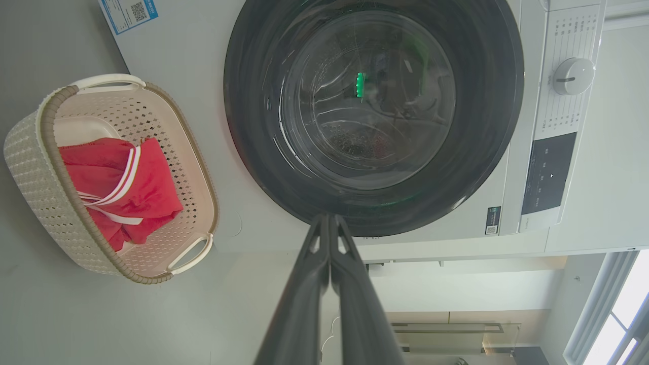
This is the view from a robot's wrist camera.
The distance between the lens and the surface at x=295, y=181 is 0.478 m.
